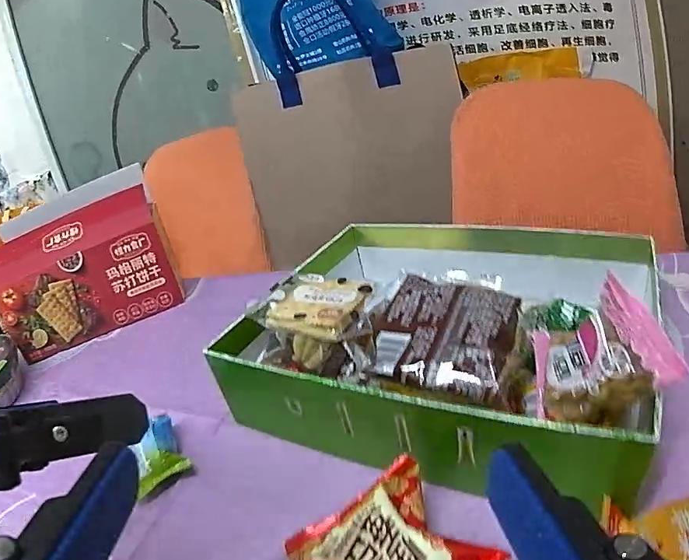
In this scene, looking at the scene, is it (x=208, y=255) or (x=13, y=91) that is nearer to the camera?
(x=208, y=255)

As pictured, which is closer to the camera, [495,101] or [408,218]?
[495,101]

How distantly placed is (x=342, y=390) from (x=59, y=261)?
1.339 feet

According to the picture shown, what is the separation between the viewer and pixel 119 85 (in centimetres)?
121.8

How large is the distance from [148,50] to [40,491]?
120.2cm

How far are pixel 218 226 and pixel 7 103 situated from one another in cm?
119.1

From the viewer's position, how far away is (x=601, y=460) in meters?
0.181

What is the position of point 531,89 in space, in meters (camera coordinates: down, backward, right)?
(-0.291, -0.648, 0.285)

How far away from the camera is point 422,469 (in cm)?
25.1

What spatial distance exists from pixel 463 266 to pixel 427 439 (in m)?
0.210

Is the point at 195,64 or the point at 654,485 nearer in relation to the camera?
the point at 654,485

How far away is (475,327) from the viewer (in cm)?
25.4

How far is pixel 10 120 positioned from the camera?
4.609 ft

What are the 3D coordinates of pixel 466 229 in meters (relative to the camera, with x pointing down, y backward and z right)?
(-0.044, -0.393, 0.103)

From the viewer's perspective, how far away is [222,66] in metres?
1.117

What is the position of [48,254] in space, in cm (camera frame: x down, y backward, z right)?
(-3.6, -48.2, -34.3)

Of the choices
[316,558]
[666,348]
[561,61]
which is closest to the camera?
[666,348]

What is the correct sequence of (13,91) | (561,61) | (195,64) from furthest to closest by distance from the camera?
1. (13,91)
2. (195,64)
3. (561,61)

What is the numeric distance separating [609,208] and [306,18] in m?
0.651

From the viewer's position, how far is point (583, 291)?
1.183 ft

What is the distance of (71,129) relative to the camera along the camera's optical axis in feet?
4.408

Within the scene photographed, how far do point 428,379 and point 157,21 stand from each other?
125.8cm

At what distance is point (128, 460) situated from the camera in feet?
0.335
